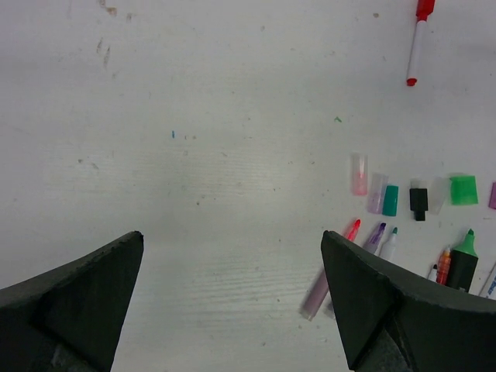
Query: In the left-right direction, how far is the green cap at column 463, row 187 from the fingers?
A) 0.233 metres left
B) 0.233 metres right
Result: B)
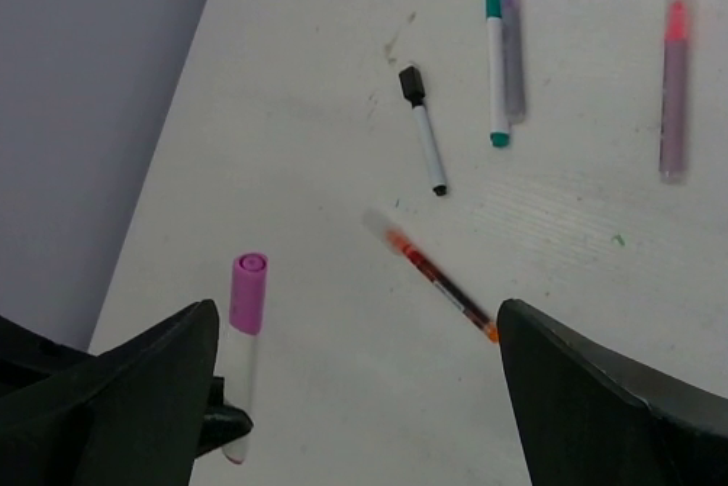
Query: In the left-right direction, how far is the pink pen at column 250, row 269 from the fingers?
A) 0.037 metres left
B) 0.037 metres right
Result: A)
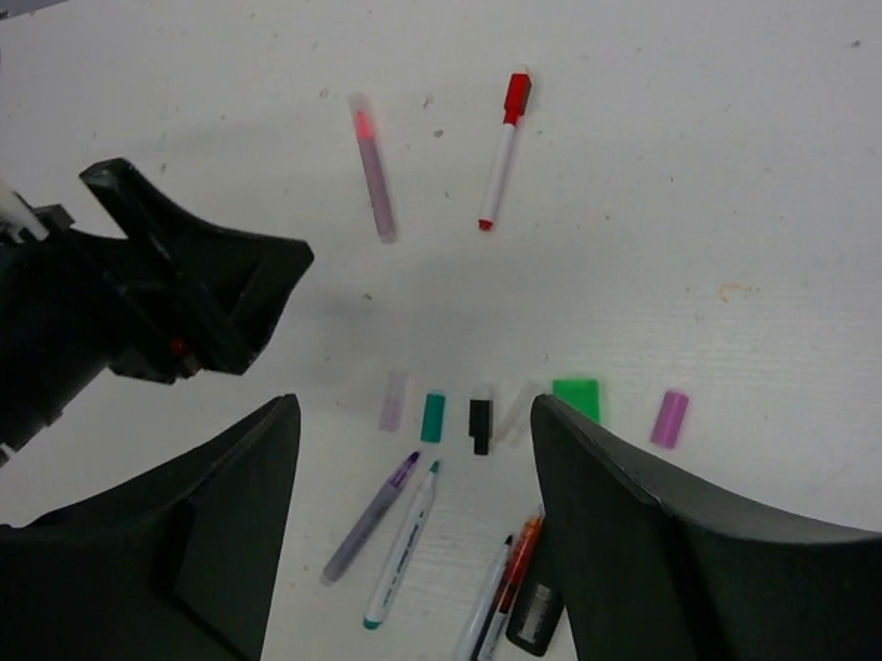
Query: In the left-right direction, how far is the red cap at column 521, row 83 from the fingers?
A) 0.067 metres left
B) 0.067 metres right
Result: B)
